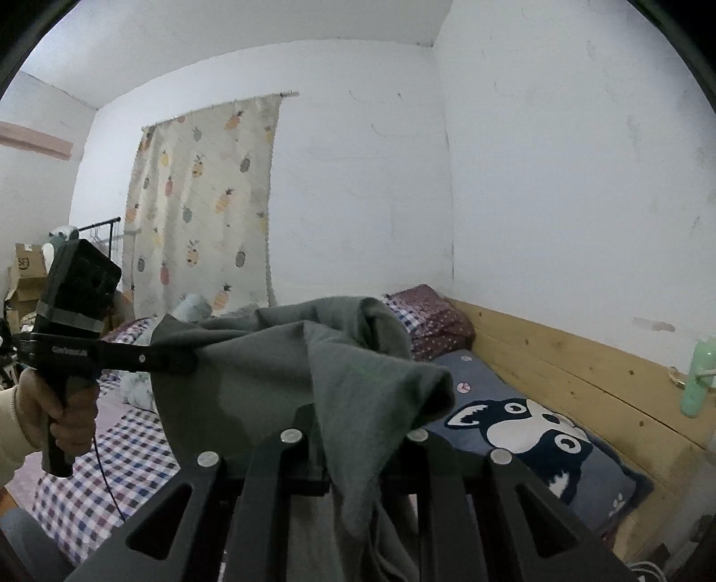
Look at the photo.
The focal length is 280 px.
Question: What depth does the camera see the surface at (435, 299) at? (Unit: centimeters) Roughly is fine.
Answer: The camera is 127cm from the surface at (435, 299).

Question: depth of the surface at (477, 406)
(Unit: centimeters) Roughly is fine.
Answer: Somewhere near 66cm.

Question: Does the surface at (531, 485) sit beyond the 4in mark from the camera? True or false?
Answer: False.

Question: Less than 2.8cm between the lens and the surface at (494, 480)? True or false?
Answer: False.

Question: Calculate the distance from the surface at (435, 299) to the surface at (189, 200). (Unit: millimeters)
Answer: approx 1584mm

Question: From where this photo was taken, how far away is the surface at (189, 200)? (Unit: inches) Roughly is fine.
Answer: Roughly 56in.

